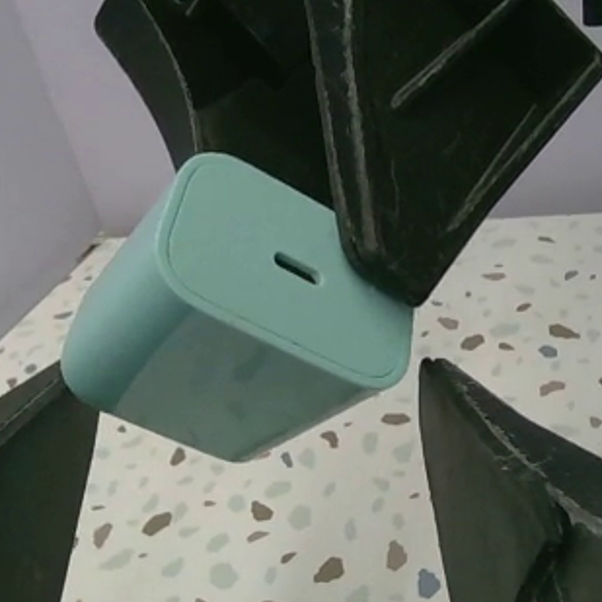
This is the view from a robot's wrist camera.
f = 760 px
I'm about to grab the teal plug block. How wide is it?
roughly 4.2 cm

